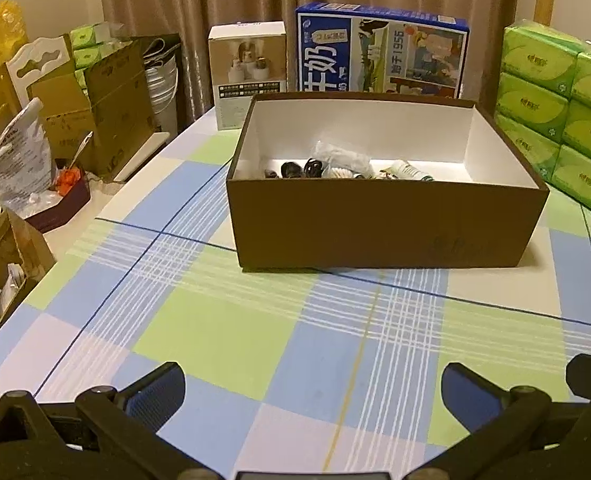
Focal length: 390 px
In terms of depth, which comes first from the camera: the point at column 520, row 361 or the point at column 7, row 274? Answer: The point at column 520, row 361
How far away from the viewer does the point at column 282, row 33 sit? Answer: ~59.9 centimetres
Find how much deeper the point at column 189, row 273 is than the point at column 393, row 332 in this image. Answer: ~7.2 centimetres
